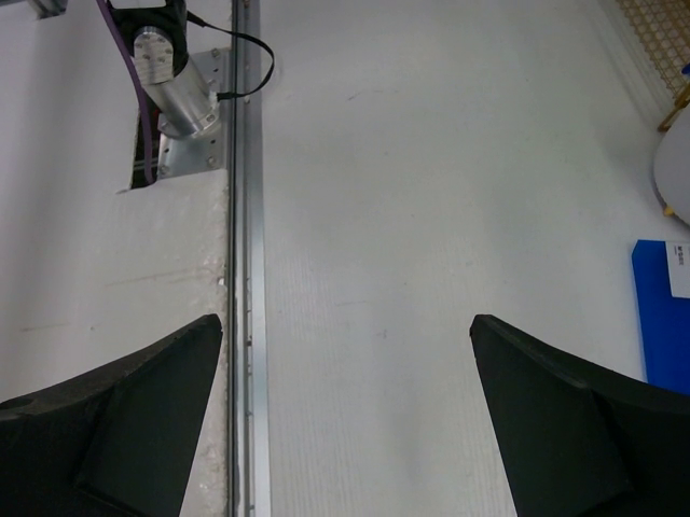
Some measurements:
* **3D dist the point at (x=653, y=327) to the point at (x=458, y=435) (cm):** 19.6
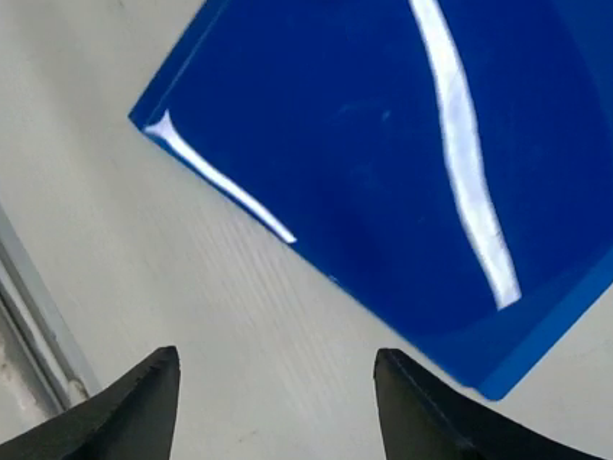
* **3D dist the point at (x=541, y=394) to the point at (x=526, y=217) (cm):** 9.3
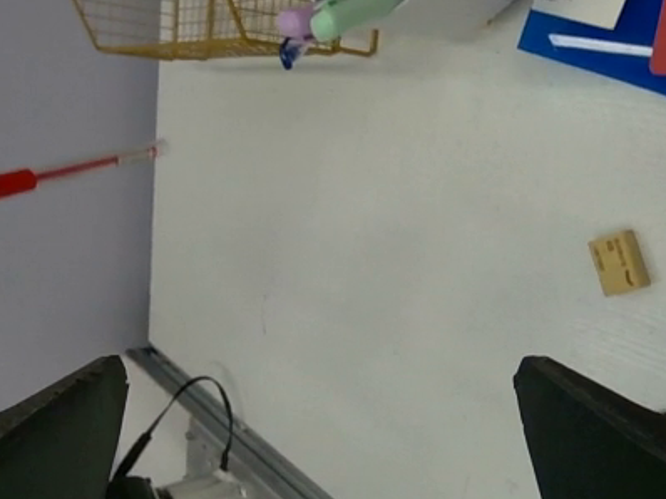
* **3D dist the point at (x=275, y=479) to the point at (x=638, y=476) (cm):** 59.8
